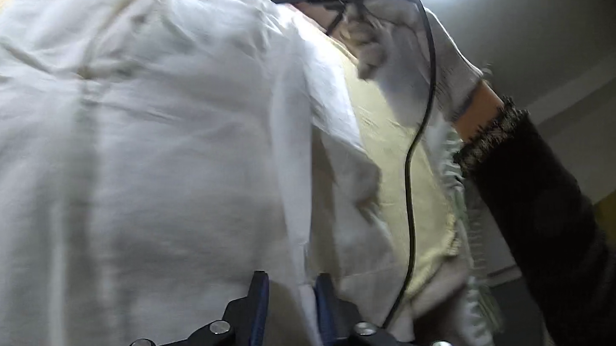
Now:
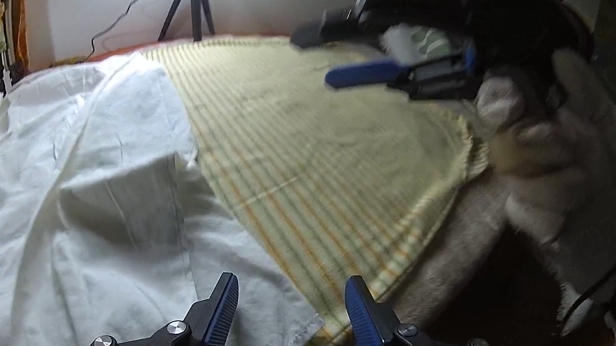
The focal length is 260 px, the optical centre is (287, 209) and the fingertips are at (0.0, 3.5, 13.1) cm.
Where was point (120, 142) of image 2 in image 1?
[321, 103]
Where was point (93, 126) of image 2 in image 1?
[301, 68]
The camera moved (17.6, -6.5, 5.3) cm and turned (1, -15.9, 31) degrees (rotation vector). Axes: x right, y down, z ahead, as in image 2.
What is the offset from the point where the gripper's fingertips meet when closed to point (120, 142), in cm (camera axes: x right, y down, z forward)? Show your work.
In image 1: (321, 103)
Lens distortion: too large to triangulate
Depth ≈ 17.6 cm
Right of the camera ≈ -13.8 cm
Down from the camera ≈ -5.5 cm
From the fingertips = (right, down, depth) − fingertips = (-13.8, -5.5, 17.6) − (0.0, 3.5, 13.1) = (-13.8, -9.0, 4.5) cm
Between the fingers? no
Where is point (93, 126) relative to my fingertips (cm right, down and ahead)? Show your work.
In image 1: (301, 68)
Lens distortion: too large to triangulate
Depth ≈ 17.3 cm
Right of the camera ≈ -17.2 cm
Down from the camera ≈ -7.4 cm
From the fingertips = (right, down, depth) − fingertips = (-17.2, -7.4, 17.3) − (0.0, 3.5, 13.1) = (-17.2, -10.9, 4.2) cm
Between the fingers? no
